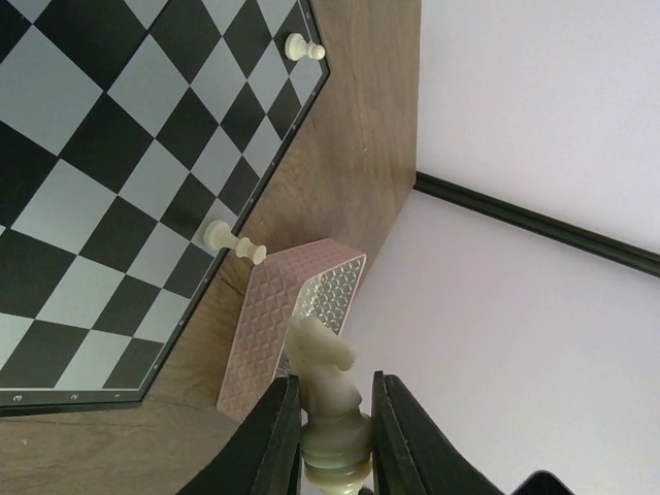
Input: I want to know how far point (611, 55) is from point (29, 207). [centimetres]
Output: ~57.7 cm
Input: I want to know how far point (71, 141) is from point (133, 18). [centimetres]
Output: ~5.5 cm
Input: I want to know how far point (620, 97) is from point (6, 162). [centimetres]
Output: ~62.0 cm
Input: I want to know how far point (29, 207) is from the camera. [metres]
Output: ~0.151 m
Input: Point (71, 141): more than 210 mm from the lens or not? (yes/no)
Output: no
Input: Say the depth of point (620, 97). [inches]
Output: ~19.8 in
